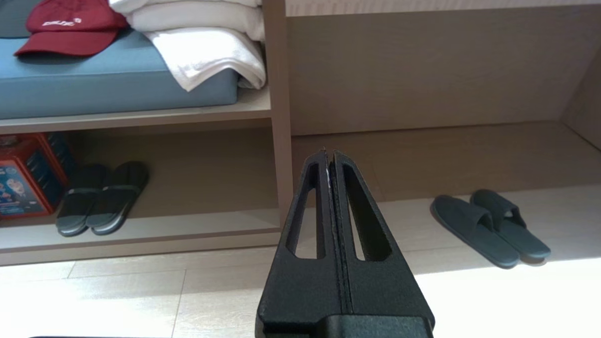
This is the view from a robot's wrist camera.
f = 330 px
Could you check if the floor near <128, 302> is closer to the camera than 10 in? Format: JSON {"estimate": false}
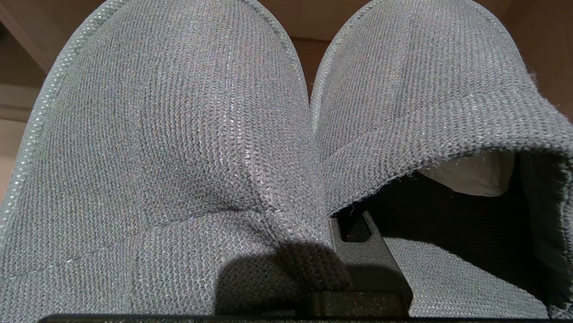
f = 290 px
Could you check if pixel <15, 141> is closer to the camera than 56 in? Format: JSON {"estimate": true}
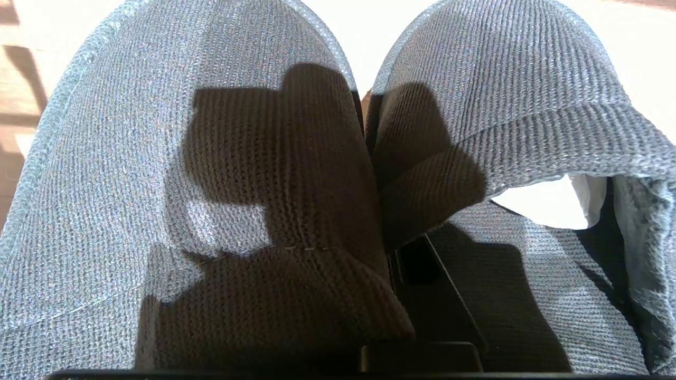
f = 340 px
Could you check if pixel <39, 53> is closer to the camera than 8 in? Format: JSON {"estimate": false}
